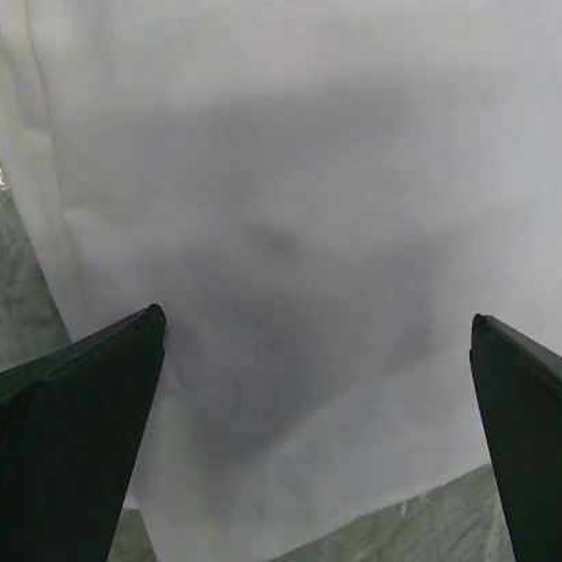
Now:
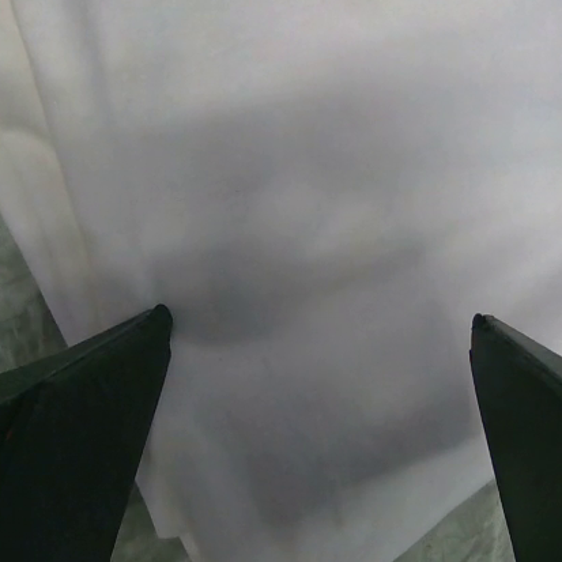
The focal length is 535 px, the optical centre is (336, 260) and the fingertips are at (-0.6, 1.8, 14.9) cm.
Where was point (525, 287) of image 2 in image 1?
[520, 300]
